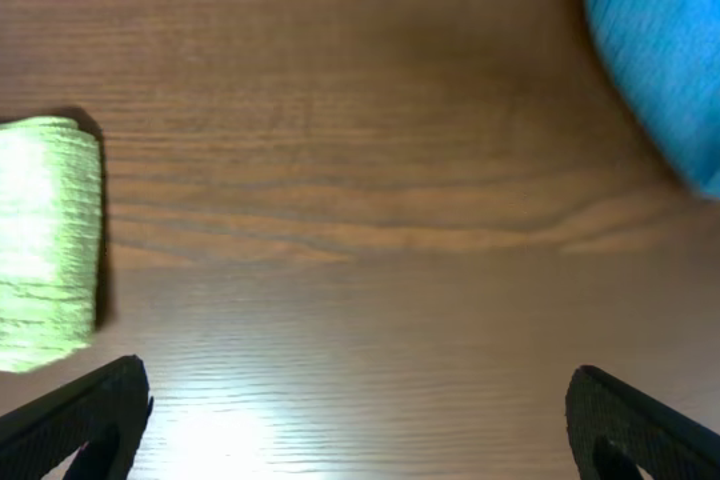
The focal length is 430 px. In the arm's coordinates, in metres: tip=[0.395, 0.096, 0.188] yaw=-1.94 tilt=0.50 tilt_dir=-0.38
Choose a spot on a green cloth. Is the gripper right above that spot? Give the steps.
Green cloth: pixel (16, 171)
Where the gripper would land: (353, 310)
Gap right in the picture ≈ -0.210 m
Gap up in the picture ≈ 0.086 m
Picture right, in the arm's axes = (cos(yaw), sin(yaw)) = (cos(-1.94), sin(-1.94)) = (-0.361, -0.933)
Picture up, in the arm's axes = (-sin(yaw), cos(yaw)) = (0.933, -0.361)
Move = gap right × picture right + gap up × picture up = -0.210 × (-0.361, -0.933) + 0.086 × (0.933, -0.361) = (0.156, 0.165) m
Target = tip + move = (0.395, 0.096) + (0.156, 0.165) = (0.551, 0.261) m
Length of the move = √(0.156² + 0.165²) = 0.227 m
Lined up (within 0.02 m)? 0.227 ≥ 0.02, so no
